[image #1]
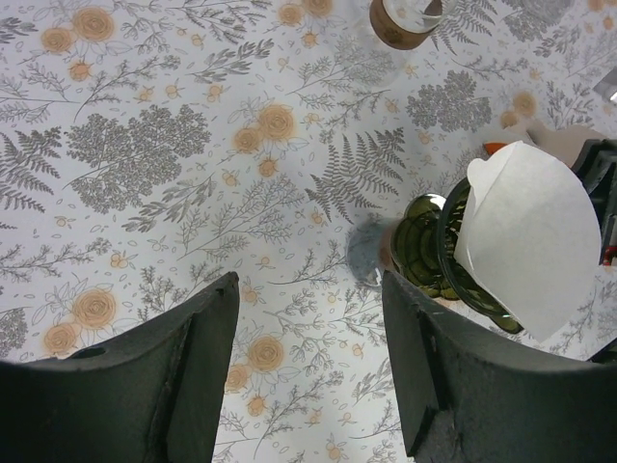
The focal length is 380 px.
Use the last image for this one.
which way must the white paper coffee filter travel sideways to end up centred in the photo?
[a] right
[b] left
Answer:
b
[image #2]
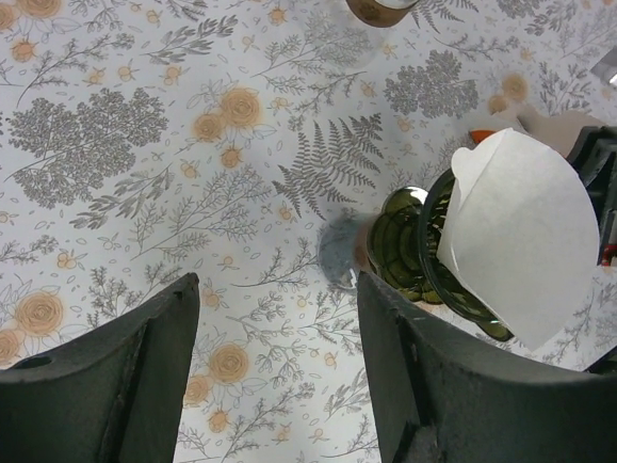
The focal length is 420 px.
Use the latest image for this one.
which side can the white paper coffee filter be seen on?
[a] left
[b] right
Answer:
b
